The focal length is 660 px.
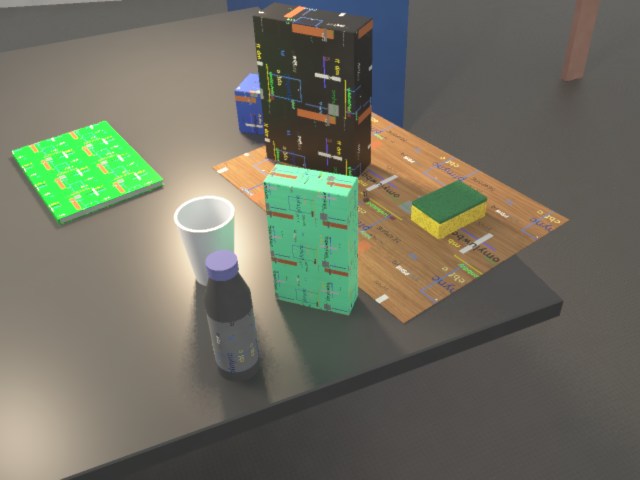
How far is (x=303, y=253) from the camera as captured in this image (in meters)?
0.728

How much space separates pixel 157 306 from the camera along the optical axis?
78.8 cm

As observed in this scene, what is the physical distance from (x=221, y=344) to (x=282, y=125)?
1.392 feet

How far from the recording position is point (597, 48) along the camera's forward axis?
2982mm

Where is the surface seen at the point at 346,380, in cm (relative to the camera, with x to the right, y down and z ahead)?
(2.8, 14.7, 69.7)

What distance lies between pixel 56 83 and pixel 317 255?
820 mm

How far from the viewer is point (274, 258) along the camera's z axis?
2.455 ft

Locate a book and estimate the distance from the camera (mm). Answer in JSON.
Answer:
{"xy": [85, 171], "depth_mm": 1010}

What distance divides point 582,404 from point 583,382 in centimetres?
6.5

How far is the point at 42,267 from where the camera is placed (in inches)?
33.56

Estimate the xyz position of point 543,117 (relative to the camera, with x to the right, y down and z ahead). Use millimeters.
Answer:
(845, -463, 2509)

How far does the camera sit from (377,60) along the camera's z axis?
7.211 ft

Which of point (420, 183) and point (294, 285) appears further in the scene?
point (420, 183)

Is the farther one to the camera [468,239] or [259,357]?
[468,239]

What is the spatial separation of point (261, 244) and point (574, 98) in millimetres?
2129

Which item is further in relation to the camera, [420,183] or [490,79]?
[490,79]

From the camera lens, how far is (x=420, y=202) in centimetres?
87.7

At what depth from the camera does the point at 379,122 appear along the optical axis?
3.656 ft
